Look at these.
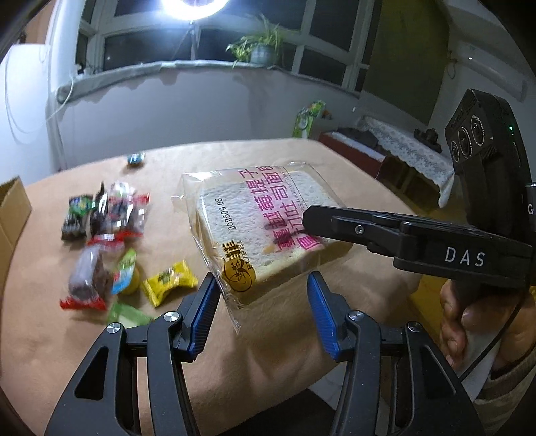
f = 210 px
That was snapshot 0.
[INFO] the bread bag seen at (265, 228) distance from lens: 4.4 inches
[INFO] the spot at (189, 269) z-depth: 7.0 inches
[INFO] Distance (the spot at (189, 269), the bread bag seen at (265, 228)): 4.0 inches
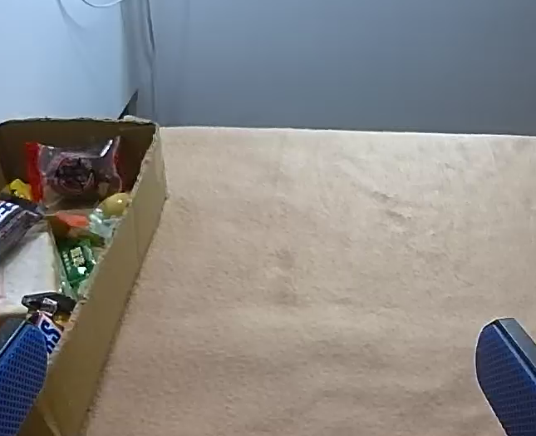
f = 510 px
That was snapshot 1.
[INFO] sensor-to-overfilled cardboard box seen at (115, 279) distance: 11.6 inches
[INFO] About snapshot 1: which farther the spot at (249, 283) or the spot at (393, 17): the spot at (393, 17)
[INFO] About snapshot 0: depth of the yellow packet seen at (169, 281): 6.1 inches
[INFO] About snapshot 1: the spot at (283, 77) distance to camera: 35.7 inches
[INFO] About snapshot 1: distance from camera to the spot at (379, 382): 10.9 inches
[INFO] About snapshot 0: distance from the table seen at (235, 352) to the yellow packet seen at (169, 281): 3.1 inches
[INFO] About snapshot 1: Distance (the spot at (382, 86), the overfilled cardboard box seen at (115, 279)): 29.0 inches
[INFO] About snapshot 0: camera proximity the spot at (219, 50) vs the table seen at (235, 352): the table seen at (235, 352)
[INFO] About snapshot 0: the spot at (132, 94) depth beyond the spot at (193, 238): 12.3 inches
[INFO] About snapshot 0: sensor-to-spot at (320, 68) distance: 60.3 inches
